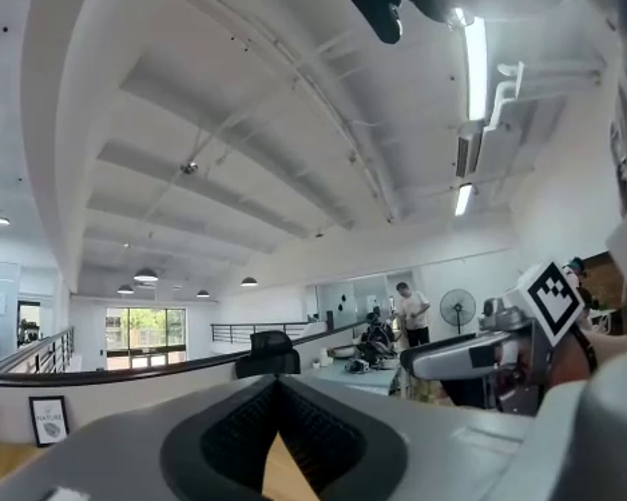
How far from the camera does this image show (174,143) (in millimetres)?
2519

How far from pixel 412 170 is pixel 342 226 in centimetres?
246.3

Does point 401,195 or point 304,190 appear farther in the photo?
point 401,195

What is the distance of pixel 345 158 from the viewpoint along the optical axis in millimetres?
3457

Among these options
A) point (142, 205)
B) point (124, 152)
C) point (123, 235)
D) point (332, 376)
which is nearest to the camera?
point (332, 376)

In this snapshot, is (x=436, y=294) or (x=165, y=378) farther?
(x=436, y=294)

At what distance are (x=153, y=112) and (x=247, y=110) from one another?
128.3cm

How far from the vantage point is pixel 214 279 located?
6264 mm

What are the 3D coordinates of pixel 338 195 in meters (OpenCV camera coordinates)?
(0.591, -1.258, 4.651)

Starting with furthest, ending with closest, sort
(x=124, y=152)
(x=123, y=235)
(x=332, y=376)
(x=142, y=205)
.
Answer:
(x=123, y=235)
(x=142, y=205)
(x=124, y=152)
(x=332, y=376)

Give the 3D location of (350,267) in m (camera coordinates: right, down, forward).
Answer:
(1.112, 0.501, 5.968)

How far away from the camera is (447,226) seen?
517.9 cm

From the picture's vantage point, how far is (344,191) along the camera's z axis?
4.504 m

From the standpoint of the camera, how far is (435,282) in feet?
17.322

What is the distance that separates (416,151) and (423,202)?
6.154 ft

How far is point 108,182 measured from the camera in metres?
2.604

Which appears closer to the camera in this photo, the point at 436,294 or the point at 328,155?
the point at 328,155

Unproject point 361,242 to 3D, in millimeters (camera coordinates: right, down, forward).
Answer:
(1443, -253, 6094)

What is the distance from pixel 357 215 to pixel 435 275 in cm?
273.4

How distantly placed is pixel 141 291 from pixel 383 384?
7.202 meters

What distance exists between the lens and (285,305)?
599.3 centimetres

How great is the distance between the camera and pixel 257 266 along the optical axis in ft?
21.989

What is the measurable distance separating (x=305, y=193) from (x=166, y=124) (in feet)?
8.960
